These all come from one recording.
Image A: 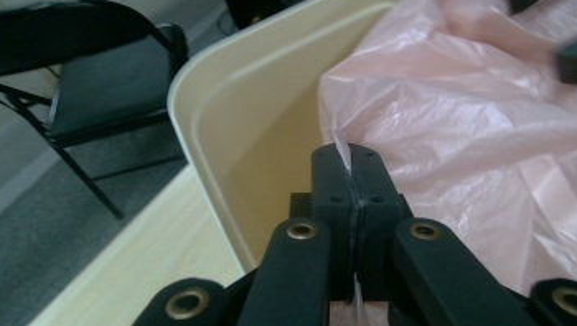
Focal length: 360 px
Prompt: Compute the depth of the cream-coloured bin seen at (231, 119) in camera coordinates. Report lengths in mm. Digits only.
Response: 213

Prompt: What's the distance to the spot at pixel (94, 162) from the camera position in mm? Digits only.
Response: 1467

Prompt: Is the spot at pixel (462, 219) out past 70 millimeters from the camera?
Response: yes

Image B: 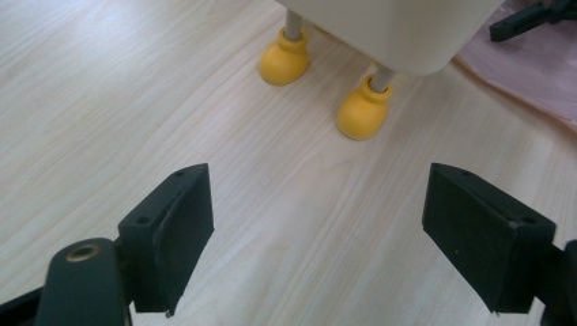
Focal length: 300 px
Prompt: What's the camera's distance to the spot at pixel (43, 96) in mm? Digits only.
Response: 222

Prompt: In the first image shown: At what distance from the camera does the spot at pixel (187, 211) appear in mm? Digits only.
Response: 491

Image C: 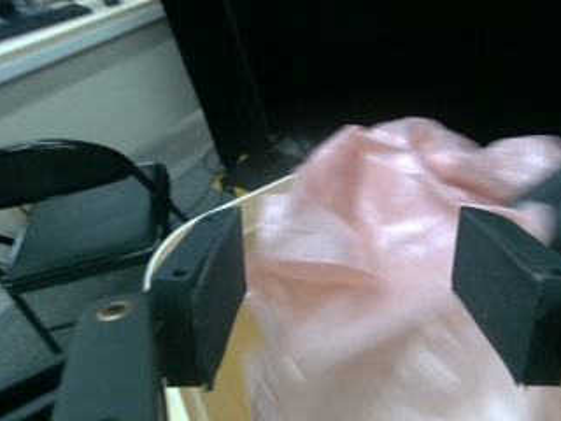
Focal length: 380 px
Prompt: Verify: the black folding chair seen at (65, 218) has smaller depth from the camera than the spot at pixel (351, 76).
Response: yes

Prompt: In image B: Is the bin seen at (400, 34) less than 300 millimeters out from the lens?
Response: yes

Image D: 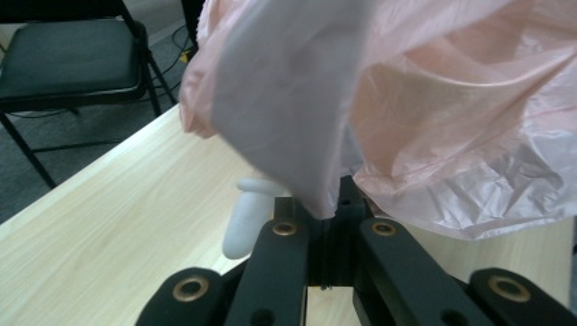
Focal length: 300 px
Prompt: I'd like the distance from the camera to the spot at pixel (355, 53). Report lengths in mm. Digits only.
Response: 68

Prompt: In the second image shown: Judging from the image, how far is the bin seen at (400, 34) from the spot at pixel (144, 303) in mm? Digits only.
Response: 156

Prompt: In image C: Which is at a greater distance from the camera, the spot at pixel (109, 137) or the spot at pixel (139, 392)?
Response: spot at pixel (109, 137)

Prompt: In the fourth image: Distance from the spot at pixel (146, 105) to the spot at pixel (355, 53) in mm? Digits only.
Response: 1510

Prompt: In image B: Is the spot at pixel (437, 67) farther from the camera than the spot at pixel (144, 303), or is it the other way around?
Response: spot at pixel (437, 67)

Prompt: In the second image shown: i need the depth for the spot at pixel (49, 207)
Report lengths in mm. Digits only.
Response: 190

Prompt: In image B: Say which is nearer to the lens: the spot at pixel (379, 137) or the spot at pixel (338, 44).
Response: spot at pixel (379, 137)

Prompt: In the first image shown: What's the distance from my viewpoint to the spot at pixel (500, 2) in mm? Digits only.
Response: 151

